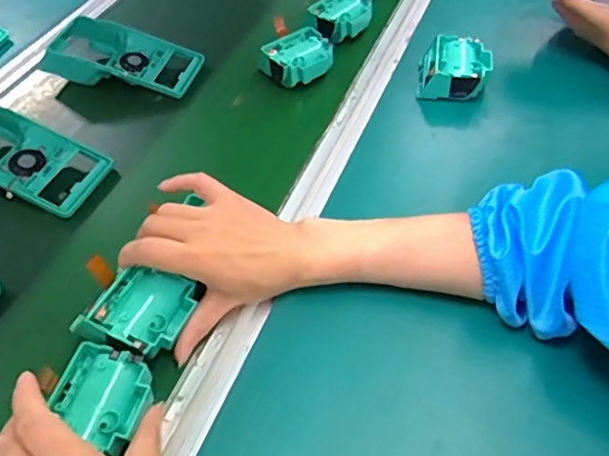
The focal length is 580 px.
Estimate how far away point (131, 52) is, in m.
0.717
